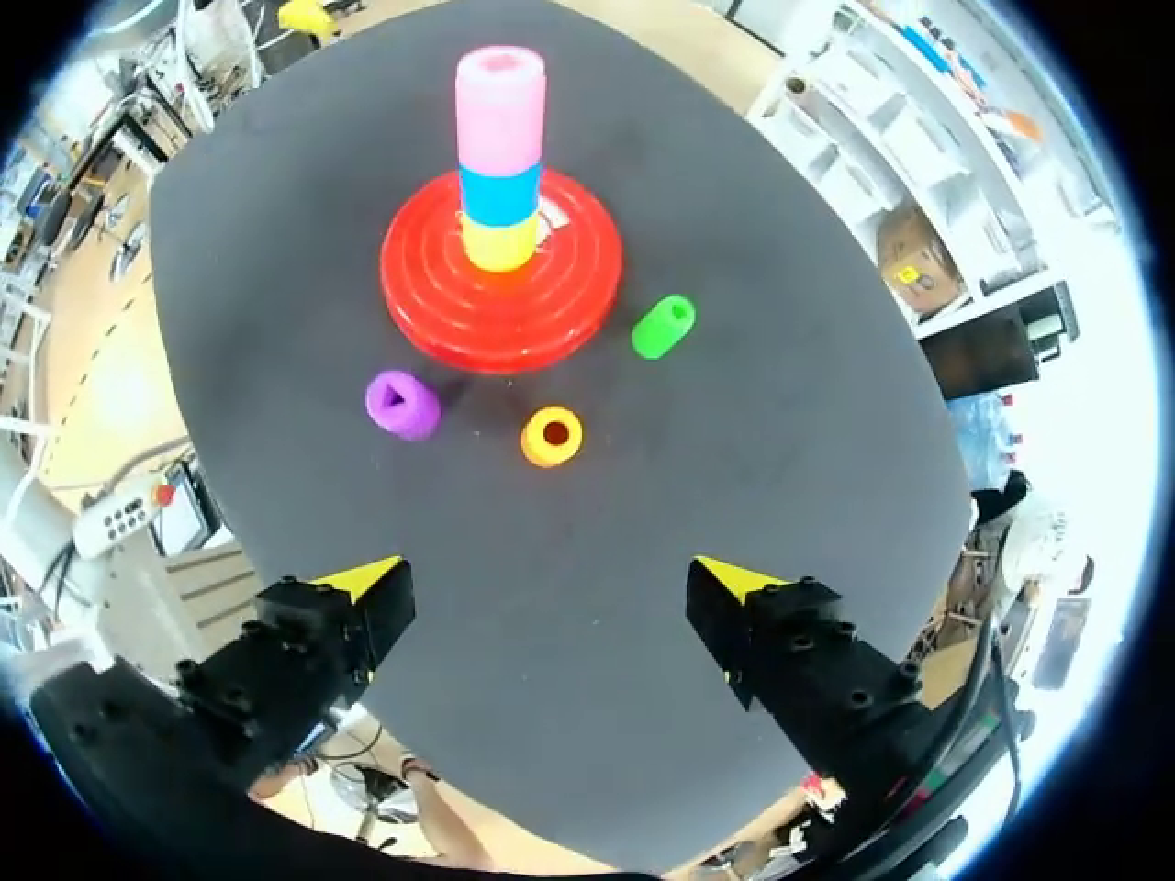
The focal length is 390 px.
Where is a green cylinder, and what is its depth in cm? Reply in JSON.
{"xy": [667, 322], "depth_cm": 21.7}
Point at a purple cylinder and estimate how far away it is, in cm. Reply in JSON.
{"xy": [401, 404], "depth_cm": 19.1}
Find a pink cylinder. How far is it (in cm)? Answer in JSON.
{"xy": [487, 100], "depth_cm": 10.6}
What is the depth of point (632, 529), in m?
0.25
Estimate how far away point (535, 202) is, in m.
0.19
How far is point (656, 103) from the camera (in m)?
0.30
